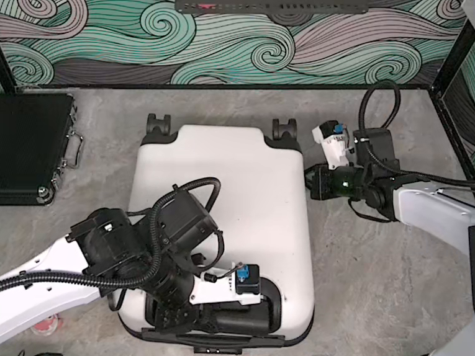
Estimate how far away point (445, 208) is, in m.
0.582
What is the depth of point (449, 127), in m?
1.217
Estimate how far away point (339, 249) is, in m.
0.932
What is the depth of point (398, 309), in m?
0.853
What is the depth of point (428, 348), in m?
0.814
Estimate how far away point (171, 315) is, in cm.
59.1
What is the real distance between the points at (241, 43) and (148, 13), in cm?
25.0
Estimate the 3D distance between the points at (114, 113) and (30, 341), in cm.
56.3
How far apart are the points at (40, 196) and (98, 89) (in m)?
0.392
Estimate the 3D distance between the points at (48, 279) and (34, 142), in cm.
64.7
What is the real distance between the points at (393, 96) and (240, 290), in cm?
48.8
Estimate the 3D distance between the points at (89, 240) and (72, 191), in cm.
58.1
